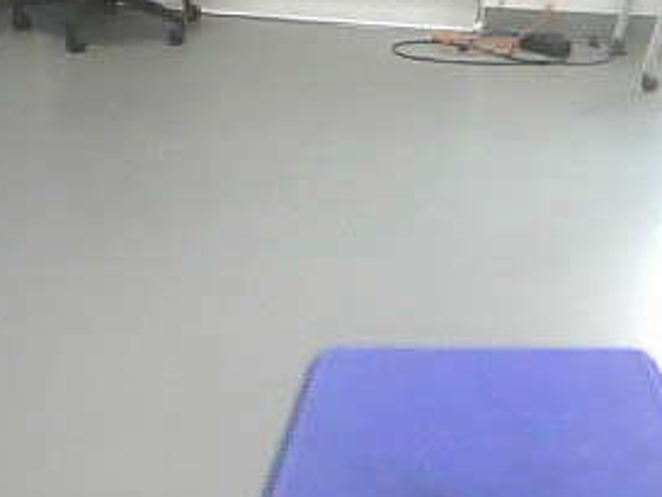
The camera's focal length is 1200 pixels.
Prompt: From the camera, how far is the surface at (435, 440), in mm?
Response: 106

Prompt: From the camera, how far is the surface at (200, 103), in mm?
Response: 3583

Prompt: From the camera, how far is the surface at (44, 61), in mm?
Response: 3940

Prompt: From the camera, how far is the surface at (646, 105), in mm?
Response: 3542

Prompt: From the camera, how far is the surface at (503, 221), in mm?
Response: 2779

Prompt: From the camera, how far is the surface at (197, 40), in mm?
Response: 4179

